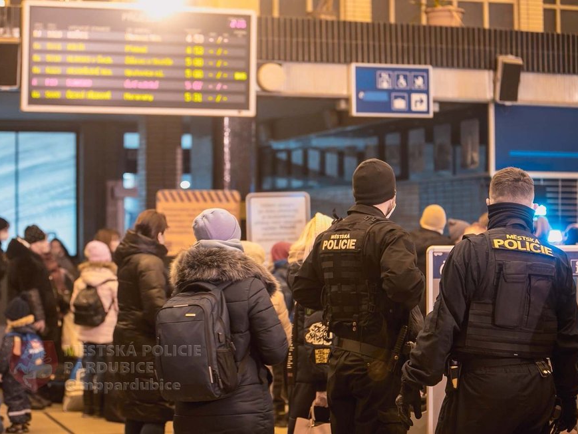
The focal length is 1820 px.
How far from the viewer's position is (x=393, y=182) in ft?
32.1

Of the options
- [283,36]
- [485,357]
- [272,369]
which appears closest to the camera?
[485,357]

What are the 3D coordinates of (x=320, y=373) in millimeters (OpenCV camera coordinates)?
(194, 973, 11328)

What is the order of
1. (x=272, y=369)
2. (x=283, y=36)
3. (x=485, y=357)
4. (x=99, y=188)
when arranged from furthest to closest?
(x=99, y=188)
(x=283, y=36)
(x=272, y=369)
(x=485, y=357)

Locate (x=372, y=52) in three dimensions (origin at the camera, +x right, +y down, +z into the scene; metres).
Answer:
(0.98, -1.93, 21.45)

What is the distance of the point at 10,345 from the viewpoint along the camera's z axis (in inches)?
686

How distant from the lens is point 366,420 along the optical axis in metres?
9.17

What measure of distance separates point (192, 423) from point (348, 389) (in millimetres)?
885

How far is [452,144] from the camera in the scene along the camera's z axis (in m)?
24.1

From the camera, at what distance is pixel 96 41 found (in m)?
18.4

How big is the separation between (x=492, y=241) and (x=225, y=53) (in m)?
11.1

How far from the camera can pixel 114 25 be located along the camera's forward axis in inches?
727

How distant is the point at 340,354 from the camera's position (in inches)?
371

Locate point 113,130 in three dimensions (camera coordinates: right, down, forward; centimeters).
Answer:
(-345, -171, 3588)

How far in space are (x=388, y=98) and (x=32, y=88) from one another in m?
4.85

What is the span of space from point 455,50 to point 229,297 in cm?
1369

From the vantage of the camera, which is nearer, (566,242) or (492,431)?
(492,431)

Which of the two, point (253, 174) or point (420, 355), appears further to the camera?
point (253, 174)

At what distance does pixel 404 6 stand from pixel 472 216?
2.88 meters

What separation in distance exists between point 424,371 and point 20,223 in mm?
27429

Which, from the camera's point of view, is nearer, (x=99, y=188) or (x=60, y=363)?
(x=60, y=363)

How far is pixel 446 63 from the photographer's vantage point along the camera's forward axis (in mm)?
22124

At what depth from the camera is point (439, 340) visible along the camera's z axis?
26.5 feet
